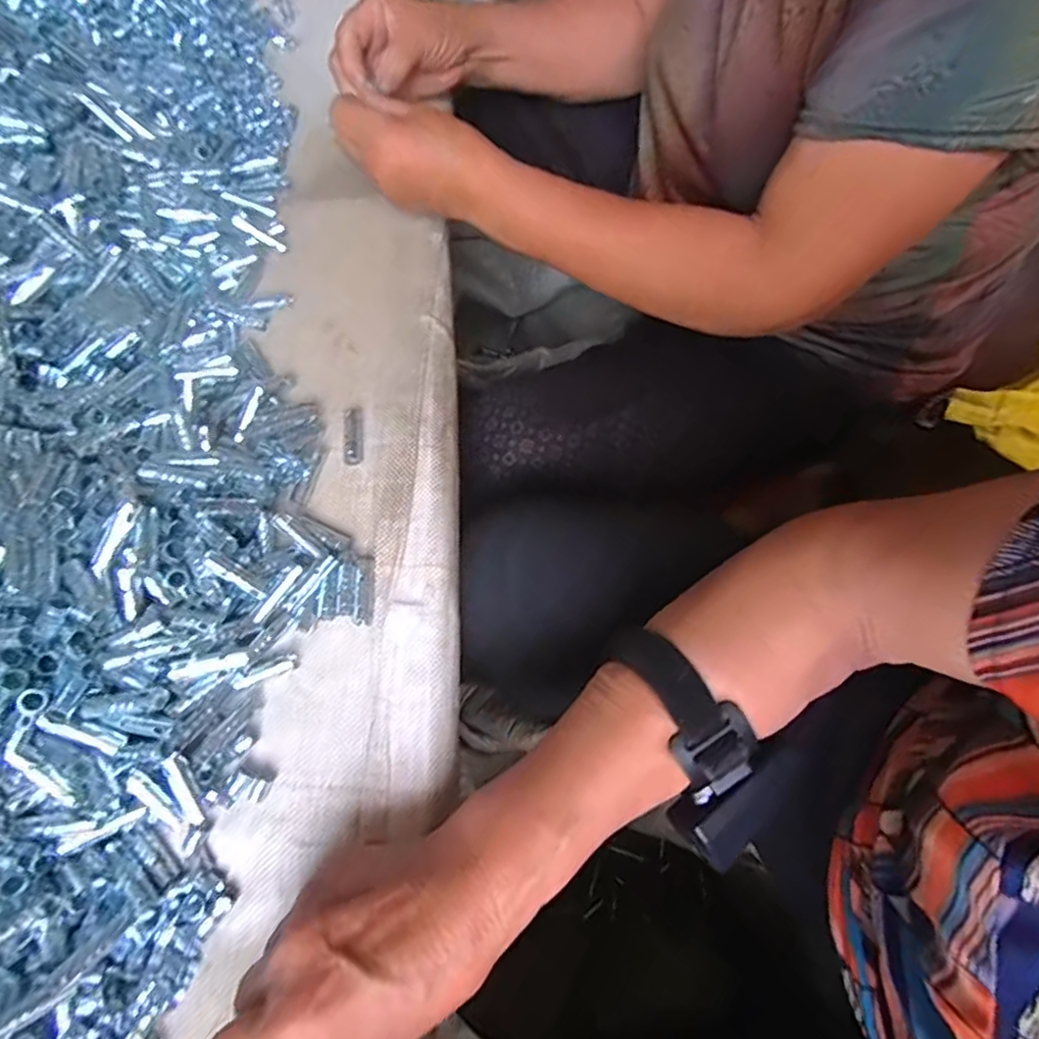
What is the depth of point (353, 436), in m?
0.40
